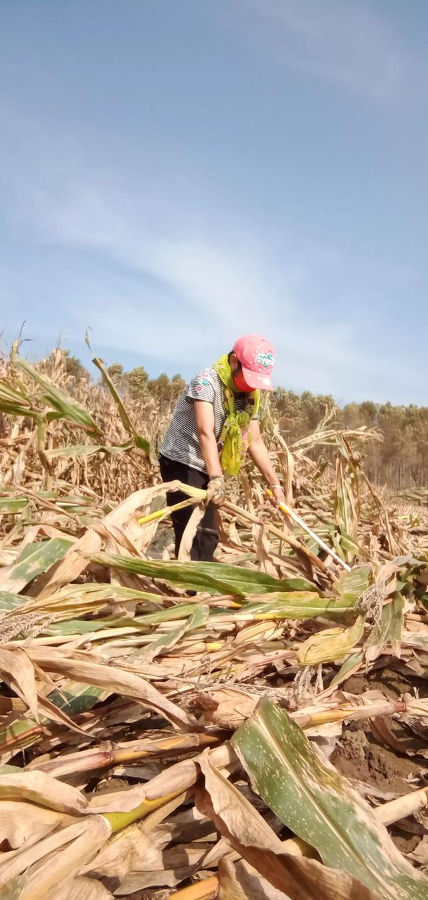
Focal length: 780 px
1. will need to grip the woman, how wide is it
A: 0.23 metres B: 0.46 metres
B
2. Which one is closer to the lens, the woman or the green corn leaf at 206,575, in this image?
A: the green corn leaf B: the woman
A
3. the red baseball cap, width
A: 0.15 metres B: 0.32 metres
A
4. How wide does the green corn leaf at 206,575 measure?
A: 0.40 metres B: 0.08 metres C: 0.04 metres D: 0.18 metres
B
5. The green corn leaf at 206,575, length end to end?
A: 3.09 metres B: 1.44 metres C: 0.67 metres
C
